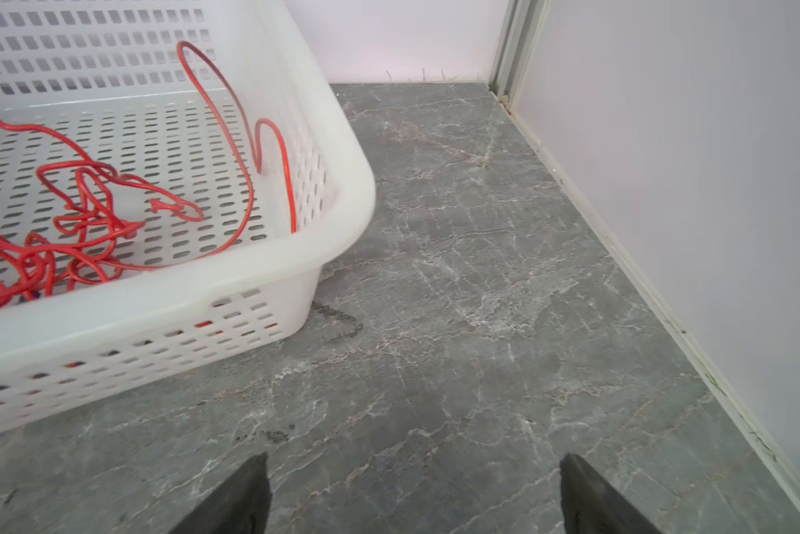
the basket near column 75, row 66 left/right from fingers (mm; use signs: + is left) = 280
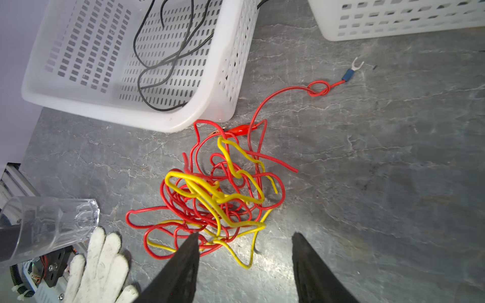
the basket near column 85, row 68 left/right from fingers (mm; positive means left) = 277
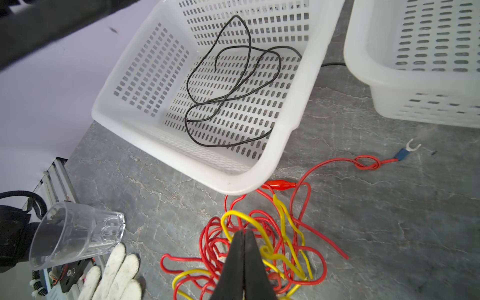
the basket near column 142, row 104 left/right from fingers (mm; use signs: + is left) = 198
